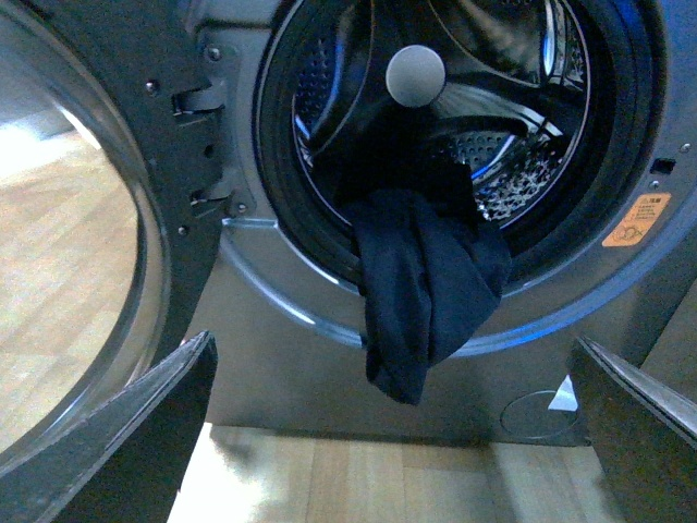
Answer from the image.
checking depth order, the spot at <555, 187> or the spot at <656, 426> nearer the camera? the spot at <656, 426>
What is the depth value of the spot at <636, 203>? roughly 43.2 centimetres
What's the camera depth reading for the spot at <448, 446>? roughly 66.5 centimetres
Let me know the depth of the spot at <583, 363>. roughly 9.5 centimetres
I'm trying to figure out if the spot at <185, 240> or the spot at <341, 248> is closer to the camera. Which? the spot at <185, 240>
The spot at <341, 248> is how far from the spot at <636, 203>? roughly 31.5 centimetres
